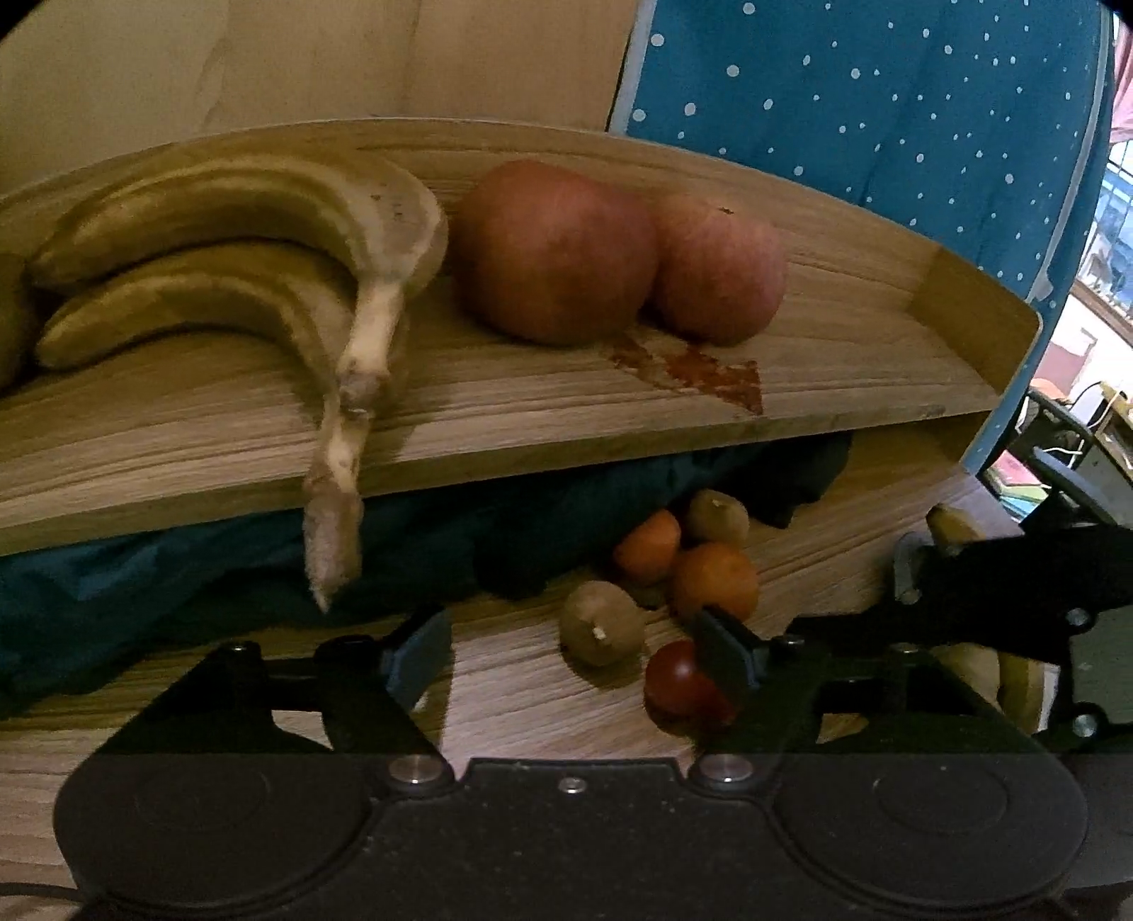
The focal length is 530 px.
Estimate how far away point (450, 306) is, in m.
0.176
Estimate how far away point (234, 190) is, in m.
0.113
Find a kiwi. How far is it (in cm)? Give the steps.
Location: (602, 624)
Opposite edges: (602, 580), (602, 669)
Size in pixels = 669 - 580 = 89 px
Real size: about 2.8 cm
Depth = focal length * real size / size in pixels = 530 * 2.8 / 89 = 16.7 cm
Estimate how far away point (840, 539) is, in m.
0.239
